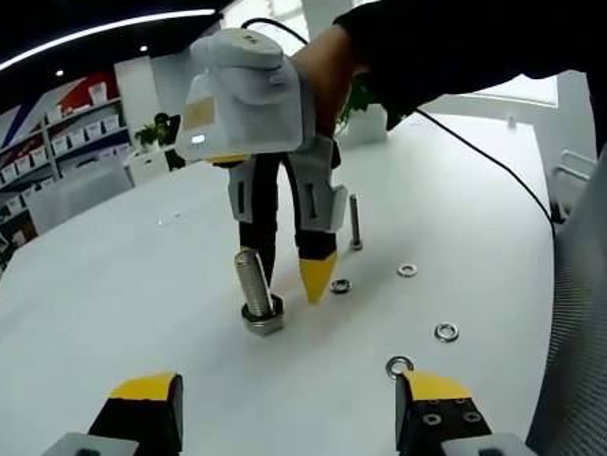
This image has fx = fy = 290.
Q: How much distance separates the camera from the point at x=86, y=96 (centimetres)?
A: roughly 388.3 cm
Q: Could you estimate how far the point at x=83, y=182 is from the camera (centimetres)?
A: roughly 89.0 cm
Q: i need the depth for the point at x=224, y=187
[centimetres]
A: roughly 66.5 cm
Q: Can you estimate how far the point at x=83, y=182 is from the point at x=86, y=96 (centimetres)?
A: roughly 496.9 cm
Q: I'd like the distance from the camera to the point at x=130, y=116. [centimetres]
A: roughly 455.9 cm
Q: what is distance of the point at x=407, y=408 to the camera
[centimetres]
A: roughly 8.2 cm
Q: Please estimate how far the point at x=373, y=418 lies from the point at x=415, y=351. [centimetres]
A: roughly 6.1 cm
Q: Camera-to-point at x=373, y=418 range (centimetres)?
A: roughly 14.1 cm
